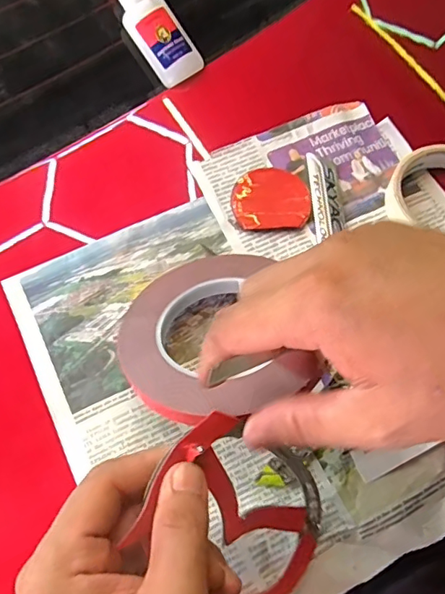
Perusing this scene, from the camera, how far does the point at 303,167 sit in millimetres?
396

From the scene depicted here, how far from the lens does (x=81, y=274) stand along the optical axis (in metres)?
0.361

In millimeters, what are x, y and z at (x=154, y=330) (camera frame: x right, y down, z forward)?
(-41, 20, 310)

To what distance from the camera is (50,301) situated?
0.354m

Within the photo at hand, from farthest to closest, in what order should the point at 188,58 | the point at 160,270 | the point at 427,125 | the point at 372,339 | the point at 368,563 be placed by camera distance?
1. the point at 427,125
2. the point at 188,58
3. the point at 160,270
4. the point at 368,563
5. the point at 372,339

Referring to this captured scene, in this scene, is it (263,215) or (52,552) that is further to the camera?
(263,215)

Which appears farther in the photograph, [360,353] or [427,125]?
[427,125]

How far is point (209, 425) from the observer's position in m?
0.242

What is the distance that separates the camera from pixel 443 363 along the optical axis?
0.173m

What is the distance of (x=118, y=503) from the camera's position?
8.52 inches

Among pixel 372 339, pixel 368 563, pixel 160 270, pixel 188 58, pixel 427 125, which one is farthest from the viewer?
pixel 427 125

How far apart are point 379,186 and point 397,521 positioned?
0.238 metres

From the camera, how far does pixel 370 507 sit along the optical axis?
282mm

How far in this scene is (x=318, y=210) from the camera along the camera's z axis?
0.376m

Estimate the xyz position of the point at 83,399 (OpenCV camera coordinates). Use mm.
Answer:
(-87, 65, 323)

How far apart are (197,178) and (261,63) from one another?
7.329 feet

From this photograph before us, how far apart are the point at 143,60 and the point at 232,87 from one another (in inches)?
81.15

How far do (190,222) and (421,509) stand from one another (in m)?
0.241

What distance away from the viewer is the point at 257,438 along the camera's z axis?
0.223 metres

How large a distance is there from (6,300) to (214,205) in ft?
0.520

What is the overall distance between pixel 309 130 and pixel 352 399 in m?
0.272

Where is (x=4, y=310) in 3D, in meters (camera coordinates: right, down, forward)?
(-0.146, 0.009, 0.352)

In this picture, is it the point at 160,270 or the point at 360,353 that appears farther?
the point at 160,270
